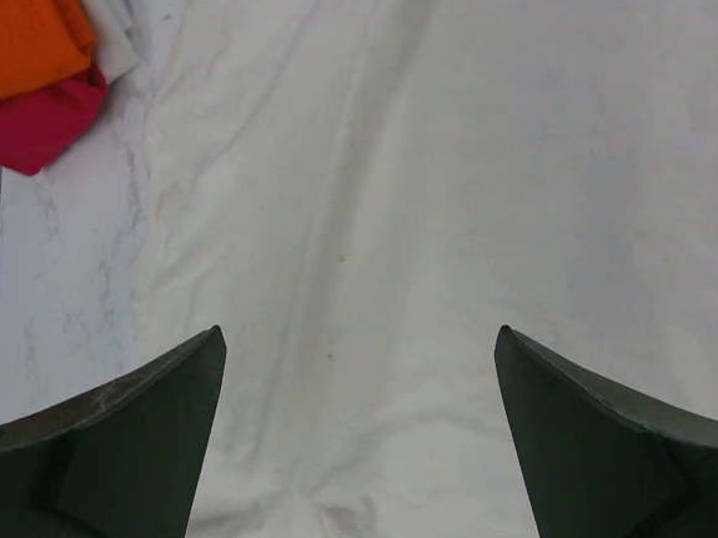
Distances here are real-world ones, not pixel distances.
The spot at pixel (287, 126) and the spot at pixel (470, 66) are 15.4 centimeters apart.
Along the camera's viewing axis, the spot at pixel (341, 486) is 37.8 centimeters out.
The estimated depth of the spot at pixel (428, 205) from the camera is 34.5 centimeters.
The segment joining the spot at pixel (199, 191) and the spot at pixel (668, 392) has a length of 39.7 centimeters.
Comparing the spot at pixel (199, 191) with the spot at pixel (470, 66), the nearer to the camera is the spot at pixel (470, 66).
